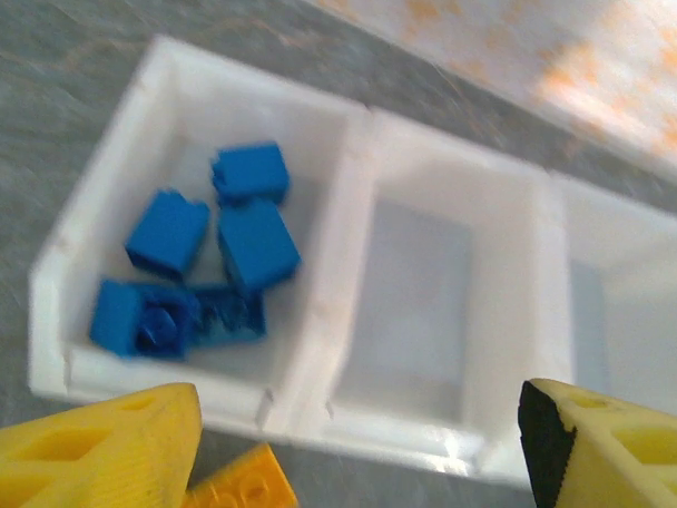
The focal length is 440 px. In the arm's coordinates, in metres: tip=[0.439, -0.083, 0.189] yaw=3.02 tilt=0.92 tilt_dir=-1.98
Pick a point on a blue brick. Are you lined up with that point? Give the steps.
Blue brick: pixel (261, 256)
Going straight down, the gripper lands at: (264, 423)
Offset right in the picture ≈ -0.010 m
Offset up in the picture ≈ 0.078 m
Picture right, in the arm's axes = (cos(yaw), sin(yaw)) = (cos(3.02), sin(3.02)) = (-0.993, 0.121)
Picture up, in the arm's axes = (-sin(yaw), cos(yaw)) = (-0.121, -0.993)
Move = offset right × picture right + offset up × picture up = -0.010 × (-0.993, 0.121) + 0.078 × (-0.121, -0.993) = (0.000, -0.079) m
New position = tip + move = (0.439, -0.083) + (0.000, -0.079) = (0.439, -0.162) m
Distance to move = √(0.000² + (-0.079)²) = 0.079 m
Lined up (within 0.02 m)? 0.079 ≥ 0.02, so no
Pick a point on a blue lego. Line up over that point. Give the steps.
Blue lego: pixel (164, 241)
Going straight down, the gripper lands at: (264, 423)
Offset right in the picture ≈ -0.059 m
Offset up in the picture ≈ 0.090 m
Picture right, in the arm's axes = (cos(yaw), sin(yaw)) = (cos(3.02), sin(3.02)) = (-0.993, 0.121)
Picture up, in the arm's axes = (-sin(yaw), cos(yaw)) = (-0.121, -0.993)
Move = offset right × picture right + offset up × picture up = -0.059 × (-0.993, 0.121) + 0.090 × (-0.121, -0.993) = (0.048, -0.097) m
New position = tip + move = (0.439, -0.083) + (0.048, -0.097) = (0.487, -0.180) m
Distance to move = √(0.048² + (-0.097)²) = 0.108 m
Already lined up (within 0.02 m)? 0.108 ≥ 0.02, so no
